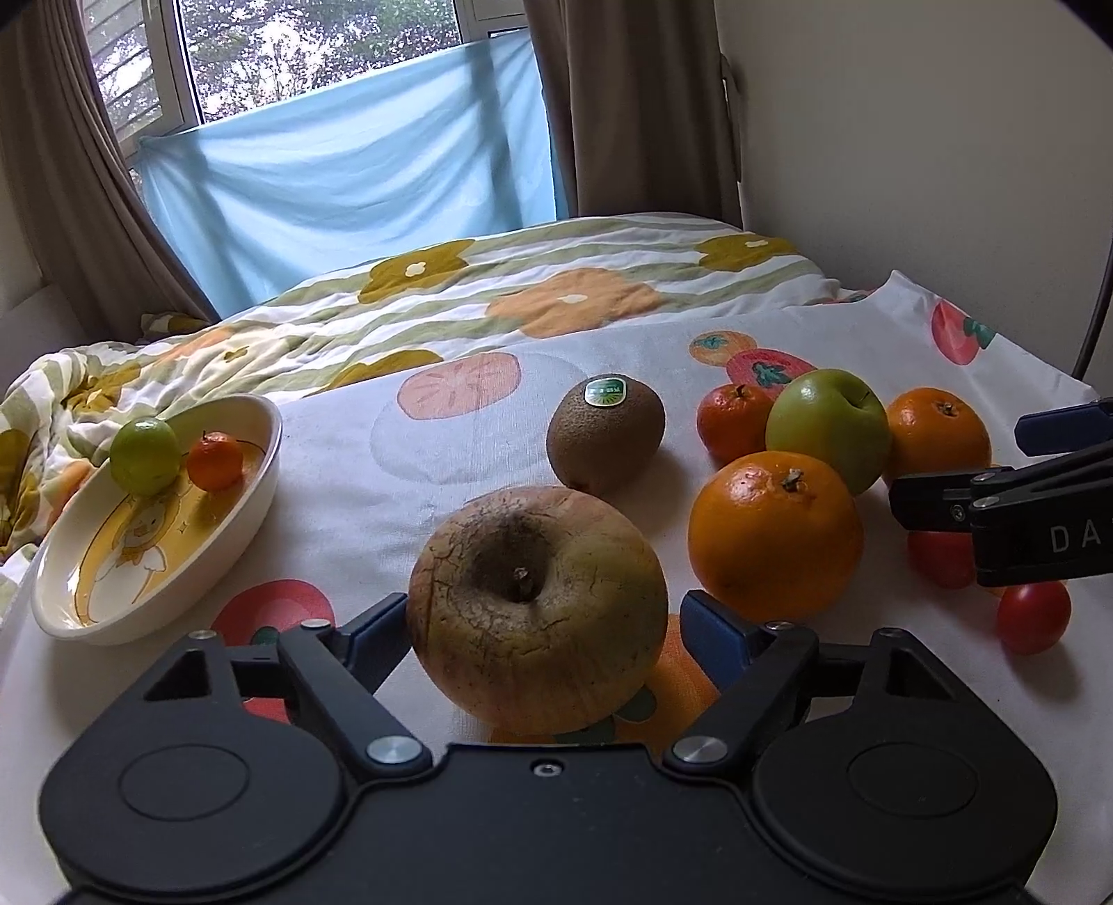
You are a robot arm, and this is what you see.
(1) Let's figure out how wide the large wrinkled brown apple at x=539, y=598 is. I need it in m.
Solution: 0.064
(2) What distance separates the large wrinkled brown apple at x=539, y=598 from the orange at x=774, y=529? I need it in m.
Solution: 0.073
